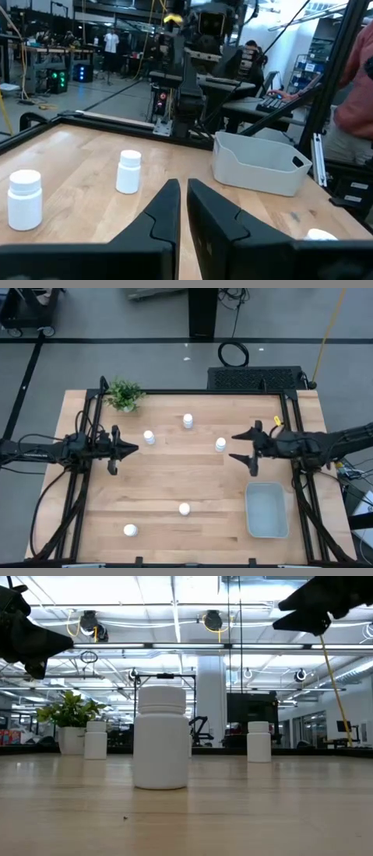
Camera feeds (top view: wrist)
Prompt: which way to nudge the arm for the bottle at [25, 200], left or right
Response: left

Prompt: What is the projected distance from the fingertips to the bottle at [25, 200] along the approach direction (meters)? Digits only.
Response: 0.171

